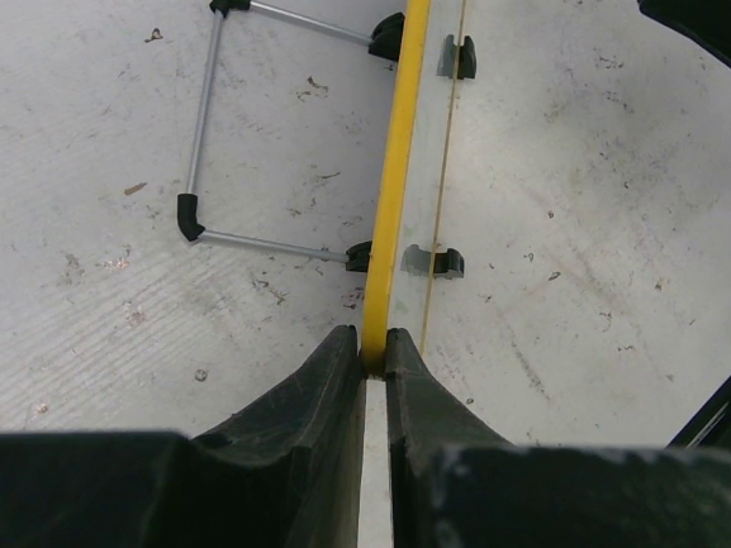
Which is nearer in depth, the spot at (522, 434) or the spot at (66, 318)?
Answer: The spot at (66, 318).
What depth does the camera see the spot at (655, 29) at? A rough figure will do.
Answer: ~45 centimeters.
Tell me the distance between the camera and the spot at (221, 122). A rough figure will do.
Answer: ~33 centimeters.
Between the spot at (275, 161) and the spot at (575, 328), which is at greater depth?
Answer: The spot at (575, 328).
